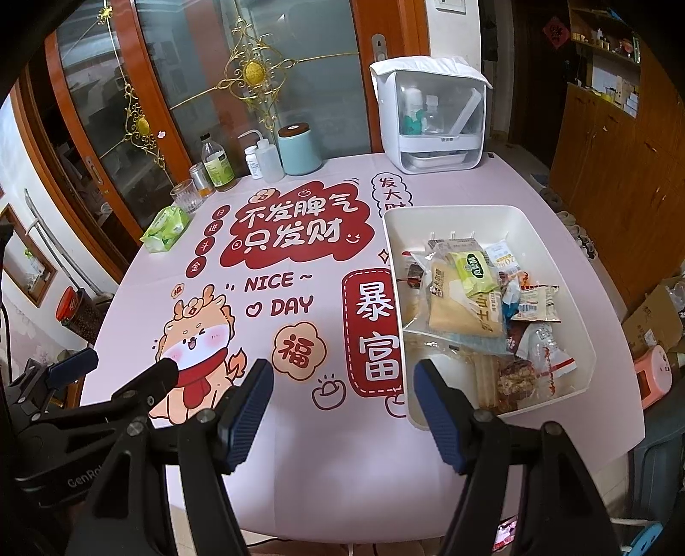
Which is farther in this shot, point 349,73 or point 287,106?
point 287,106

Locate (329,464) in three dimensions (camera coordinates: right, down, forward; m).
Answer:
(-0.016, 0.203, 0.265)

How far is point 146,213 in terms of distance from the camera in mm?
871

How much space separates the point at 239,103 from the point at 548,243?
2.877 feet

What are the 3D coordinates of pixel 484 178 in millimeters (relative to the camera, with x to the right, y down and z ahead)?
(371, -305, 566)

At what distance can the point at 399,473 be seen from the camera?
0.247 metres

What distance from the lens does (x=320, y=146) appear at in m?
0.730

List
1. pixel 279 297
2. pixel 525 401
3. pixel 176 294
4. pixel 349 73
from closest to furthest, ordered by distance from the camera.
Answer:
pixel 525 401 < pixel 279 297 < pixel 176 294 < pixel 349 73

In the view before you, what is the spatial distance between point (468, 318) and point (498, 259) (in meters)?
0.184

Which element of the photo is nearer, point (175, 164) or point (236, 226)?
point (236, 226)

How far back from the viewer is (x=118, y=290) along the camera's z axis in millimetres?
529

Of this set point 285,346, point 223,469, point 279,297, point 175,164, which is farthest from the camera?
point 175,164

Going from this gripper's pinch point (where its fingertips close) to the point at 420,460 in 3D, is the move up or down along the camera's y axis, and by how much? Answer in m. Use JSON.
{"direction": "down", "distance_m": 0.157}

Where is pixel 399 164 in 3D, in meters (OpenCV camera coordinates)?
(0.139, -0.321, 0.579)

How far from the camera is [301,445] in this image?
0.925 ft

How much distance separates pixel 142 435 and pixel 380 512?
10.92 inches

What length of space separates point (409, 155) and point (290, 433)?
24.23 inches

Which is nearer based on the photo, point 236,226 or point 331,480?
point 331,480

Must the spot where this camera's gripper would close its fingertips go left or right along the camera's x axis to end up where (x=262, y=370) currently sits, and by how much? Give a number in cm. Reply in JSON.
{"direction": "left", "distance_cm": 3.8}

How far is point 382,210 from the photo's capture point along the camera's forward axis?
525 mm

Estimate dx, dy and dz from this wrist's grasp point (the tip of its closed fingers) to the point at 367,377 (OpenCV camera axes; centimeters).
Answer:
(3.0, 7.0, 19.7)

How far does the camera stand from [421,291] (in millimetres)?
295

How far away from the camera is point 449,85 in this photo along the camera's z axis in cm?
42.0

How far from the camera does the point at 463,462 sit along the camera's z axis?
0.064m

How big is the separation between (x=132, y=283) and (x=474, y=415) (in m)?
0.764

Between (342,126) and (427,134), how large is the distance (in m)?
0.292

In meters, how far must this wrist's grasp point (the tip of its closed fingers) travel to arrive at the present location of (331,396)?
0.210
